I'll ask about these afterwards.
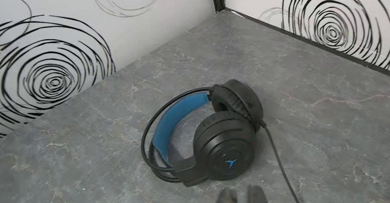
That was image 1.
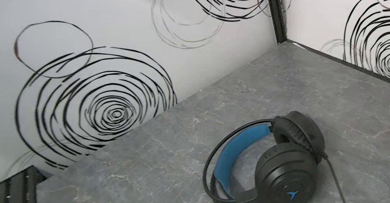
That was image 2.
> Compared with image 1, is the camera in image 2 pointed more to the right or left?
left
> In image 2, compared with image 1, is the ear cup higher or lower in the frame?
lower
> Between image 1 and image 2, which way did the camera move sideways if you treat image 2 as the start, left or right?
right
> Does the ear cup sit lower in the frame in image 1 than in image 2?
no
